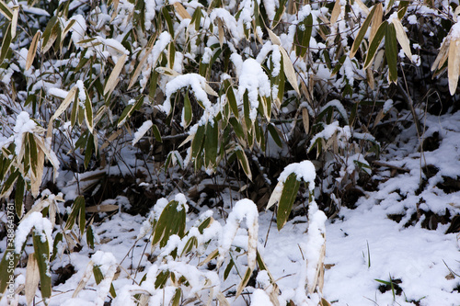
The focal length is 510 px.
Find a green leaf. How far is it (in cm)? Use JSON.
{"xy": [42, 263], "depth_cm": 130.8}
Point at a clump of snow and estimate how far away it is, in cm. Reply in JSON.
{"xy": [234, 226], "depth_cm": 129.3}
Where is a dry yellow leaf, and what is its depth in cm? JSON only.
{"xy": [289, 70], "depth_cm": 147.9}
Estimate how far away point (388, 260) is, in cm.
158.9
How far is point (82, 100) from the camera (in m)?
1.536
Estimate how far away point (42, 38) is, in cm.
180.7
